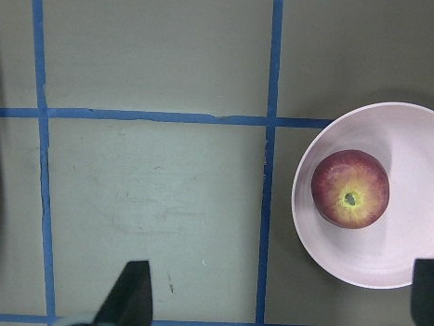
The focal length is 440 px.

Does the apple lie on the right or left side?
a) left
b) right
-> b
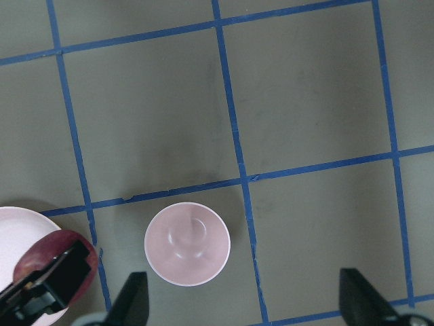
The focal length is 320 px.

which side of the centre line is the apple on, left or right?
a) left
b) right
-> a
